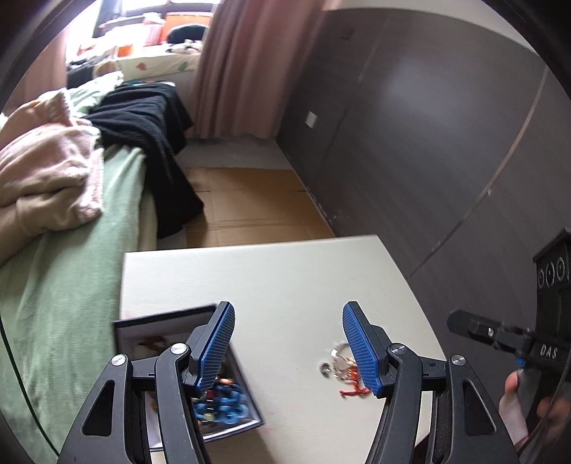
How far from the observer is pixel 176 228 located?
0.782m

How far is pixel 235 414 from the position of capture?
0.466 feet

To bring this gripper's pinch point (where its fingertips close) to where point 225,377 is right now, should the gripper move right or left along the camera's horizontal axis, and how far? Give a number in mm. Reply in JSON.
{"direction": "left", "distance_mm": 53}

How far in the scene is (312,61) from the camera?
1.013m

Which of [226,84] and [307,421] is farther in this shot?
[226,84]

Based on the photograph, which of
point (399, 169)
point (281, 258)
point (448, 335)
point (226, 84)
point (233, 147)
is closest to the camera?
point (281, 258)

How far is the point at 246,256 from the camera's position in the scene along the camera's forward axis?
0.972 feet

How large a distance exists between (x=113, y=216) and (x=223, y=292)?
0.767ft

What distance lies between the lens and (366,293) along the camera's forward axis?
315 mm

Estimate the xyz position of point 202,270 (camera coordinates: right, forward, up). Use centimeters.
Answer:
(-10.7, 26.1, -2.8)

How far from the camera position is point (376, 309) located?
0.984 feet

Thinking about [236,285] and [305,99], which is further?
[305,99]

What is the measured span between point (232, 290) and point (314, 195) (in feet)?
3.385

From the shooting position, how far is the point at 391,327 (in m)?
0.286

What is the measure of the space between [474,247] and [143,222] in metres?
0.914

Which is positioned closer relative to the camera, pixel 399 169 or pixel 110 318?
pixel 110 318

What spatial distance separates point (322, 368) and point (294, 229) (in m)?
0.823

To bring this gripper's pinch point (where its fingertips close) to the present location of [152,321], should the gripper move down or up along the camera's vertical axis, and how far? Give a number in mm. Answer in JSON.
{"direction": "down", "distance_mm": 29}

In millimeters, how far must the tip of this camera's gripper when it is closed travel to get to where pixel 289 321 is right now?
135

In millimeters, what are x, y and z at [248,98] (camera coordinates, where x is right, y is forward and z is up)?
(-256, 1191, 986)

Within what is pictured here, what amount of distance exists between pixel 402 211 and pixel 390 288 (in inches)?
18.91

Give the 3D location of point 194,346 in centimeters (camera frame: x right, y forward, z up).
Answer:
(-3.8, 7.7, -4.0)

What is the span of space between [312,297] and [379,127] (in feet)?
2.547

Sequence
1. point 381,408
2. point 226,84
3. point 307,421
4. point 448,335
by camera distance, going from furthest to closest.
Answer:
1. point 226,84
2. point 448,335
3. point 381,408
4. point 307,421

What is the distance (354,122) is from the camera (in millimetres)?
840

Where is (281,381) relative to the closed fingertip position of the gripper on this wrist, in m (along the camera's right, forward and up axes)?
(-0.006, 0.073, -0.108)

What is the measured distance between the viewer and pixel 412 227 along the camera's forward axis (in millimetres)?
665
